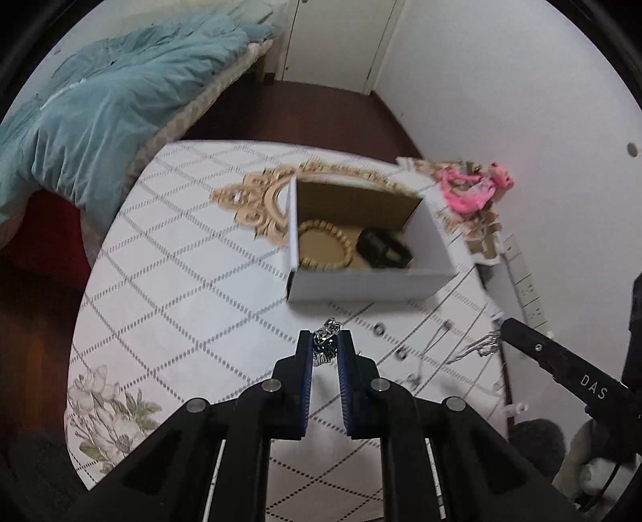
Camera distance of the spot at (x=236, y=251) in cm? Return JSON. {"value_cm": 28.0}
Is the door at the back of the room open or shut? Shut
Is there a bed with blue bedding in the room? Yes, there is.
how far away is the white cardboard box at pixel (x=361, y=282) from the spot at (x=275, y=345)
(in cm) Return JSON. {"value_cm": 10.6}
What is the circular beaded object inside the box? A beaded bracelet
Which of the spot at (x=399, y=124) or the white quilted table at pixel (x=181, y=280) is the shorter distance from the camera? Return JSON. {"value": "white quilted table at pixel (x=181, y=280)"}
